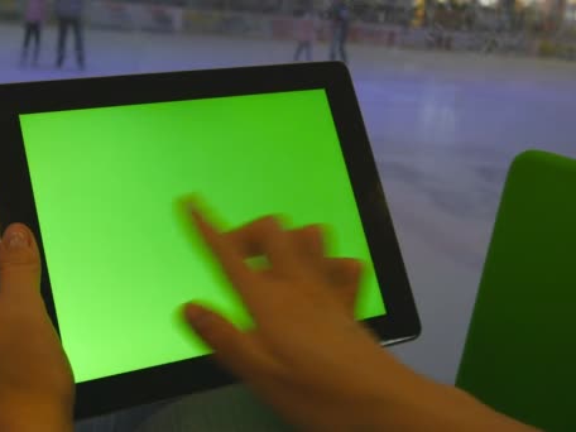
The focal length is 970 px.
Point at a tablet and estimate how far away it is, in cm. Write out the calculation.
Location: (140, 226)
Edges: (0, 230), (379, 181)
Apparent size = √((379 - 0)² + (230 - 181)²) = 382 px
Real size ≈ 23.9 cm
Distance from the camera = focal length · real size / apparent size = 970 · 23.9 / 382 = 60.7 cm
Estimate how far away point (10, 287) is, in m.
0.53
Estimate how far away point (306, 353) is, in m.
0.44
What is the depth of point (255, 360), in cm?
44.3
